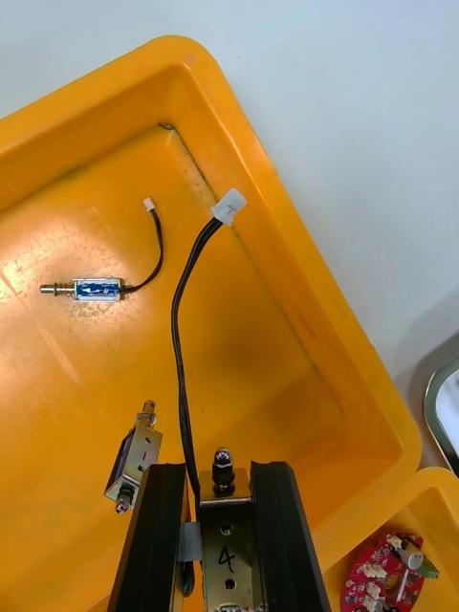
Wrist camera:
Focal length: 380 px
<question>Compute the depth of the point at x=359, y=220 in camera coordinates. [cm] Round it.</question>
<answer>Approx. 30 centimeters</answer>
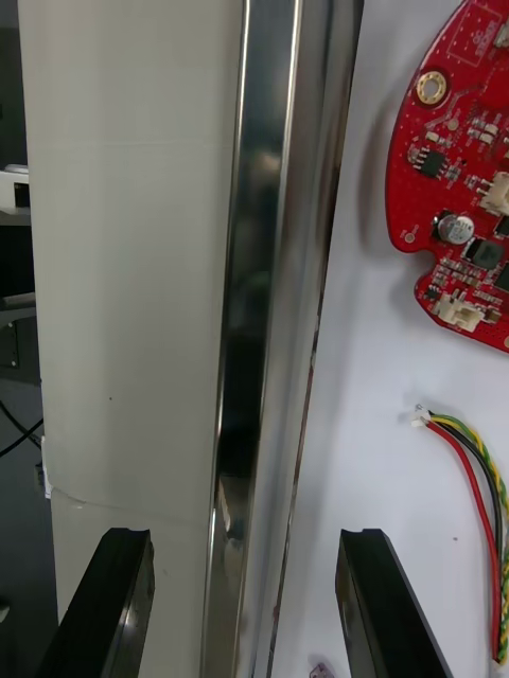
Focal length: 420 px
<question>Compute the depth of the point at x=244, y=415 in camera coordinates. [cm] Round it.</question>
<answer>Approx. 10 centimeters</answer>
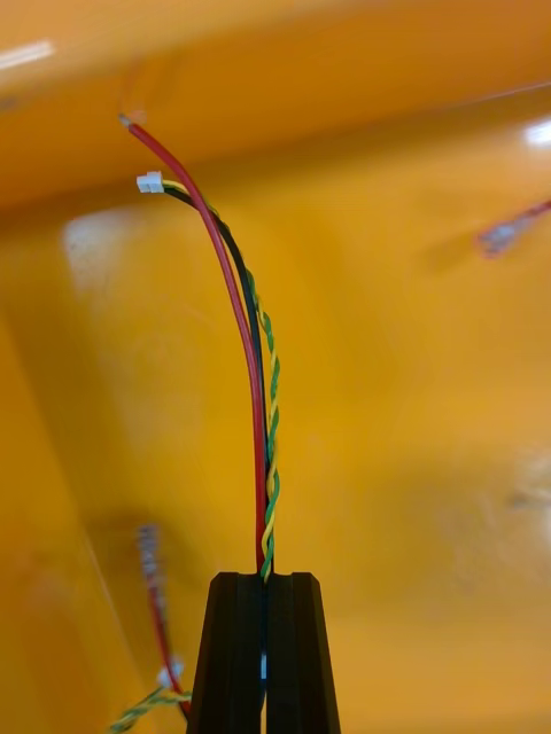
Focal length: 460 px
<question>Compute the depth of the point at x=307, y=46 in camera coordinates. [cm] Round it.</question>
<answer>Approx. 7 centimeters</answer>
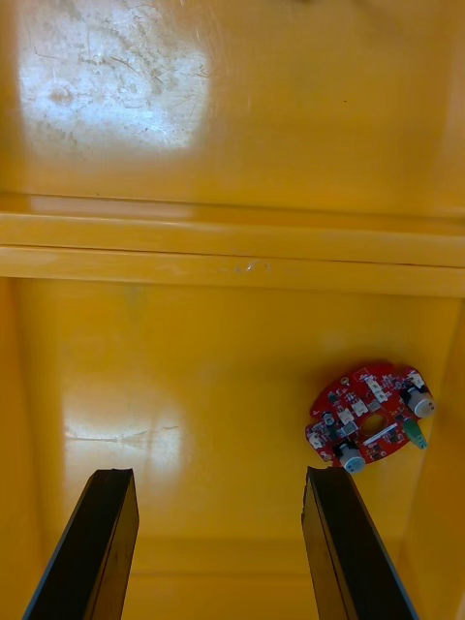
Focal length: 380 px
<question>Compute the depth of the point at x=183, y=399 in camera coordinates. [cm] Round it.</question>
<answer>Approx. 27 centimeters</answer>
